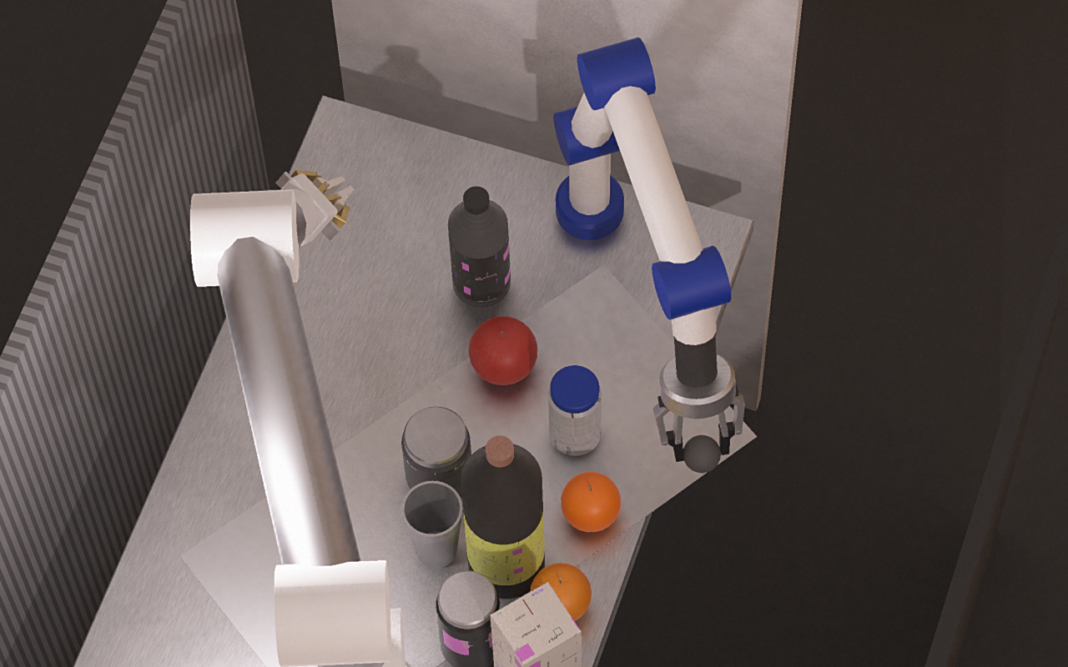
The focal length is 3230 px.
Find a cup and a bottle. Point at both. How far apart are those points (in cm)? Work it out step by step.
Cup: at (433, 522), depth ≈ 369.6 cm
Bottle: at (479, 249), depth ≈ 372.5 cm
Gap in the image plane ≈ 31.7 cm
Depth gap = 372.5 − 369.6 = 2.9 cm
Straight-line distance = √(gap in the image plane² + depth gap²) = √(31.7² + 2.9²) = 31.8 cm
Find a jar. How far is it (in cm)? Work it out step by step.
Location: (435, 447)
Opposite edges: (431, 480), (441, 407)
Apparent size = √((441 − 431)² + (480 − 407)²) = 74 px
True size ≈ 8.4 cm
Distance = focal length × true size ÷ apparent size = 3230 × 8.4 ÷ 74 = 366.6 cm
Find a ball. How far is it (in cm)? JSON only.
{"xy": [702, 453], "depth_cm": 361.2}
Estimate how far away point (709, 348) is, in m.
3.49
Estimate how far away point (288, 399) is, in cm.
328.9
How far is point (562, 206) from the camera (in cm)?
387.3
